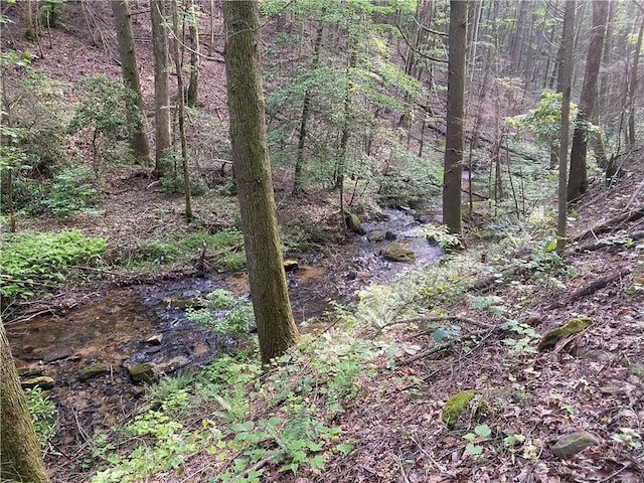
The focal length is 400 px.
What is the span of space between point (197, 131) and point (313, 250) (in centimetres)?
688

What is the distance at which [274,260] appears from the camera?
495 centimetres

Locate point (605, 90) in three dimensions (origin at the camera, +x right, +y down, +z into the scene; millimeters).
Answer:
(10246, -5478, 14586)

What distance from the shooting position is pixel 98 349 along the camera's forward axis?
7125mm

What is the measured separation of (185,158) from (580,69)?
107ft

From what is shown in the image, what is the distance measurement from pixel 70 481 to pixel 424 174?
15.2 metres

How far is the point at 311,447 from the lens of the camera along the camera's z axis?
2.83m

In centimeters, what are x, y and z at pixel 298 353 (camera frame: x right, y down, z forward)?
(-28, 134, 483)

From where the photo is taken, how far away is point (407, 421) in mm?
3057

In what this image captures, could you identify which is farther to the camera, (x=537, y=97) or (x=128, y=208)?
(x=537, y=97)

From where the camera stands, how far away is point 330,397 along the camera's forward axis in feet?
12.0

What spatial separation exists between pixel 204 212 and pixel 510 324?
1061cm

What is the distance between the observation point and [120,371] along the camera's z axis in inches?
258

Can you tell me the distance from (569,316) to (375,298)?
9.25 feet

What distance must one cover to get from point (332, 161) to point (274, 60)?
3824 millimetres

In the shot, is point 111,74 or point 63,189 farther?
point 111,74

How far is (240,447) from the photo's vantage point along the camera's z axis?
10.6ft

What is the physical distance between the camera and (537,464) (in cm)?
222

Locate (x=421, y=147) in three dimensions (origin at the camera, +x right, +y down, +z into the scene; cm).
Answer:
(494, -468, 2008)

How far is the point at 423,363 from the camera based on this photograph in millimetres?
3799

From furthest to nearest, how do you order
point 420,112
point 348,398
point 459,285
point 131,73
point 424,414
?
point 420,112
point 131,73
point 459,285
point 348,398
point 424,414

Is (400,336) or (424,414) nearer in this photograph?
(424,414)

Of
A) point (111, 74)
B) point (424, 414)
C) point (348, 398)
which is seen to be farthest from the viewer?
point (111, 74)
